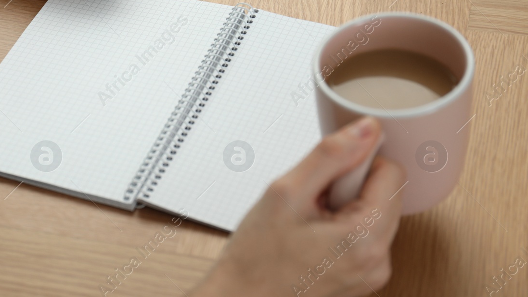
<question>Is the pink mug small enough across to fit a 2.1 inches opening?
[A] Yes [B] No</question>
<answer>B</answer>
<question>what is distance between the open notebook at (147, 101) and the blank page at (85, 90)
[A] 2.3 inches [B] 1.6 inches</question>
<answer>B</answer>
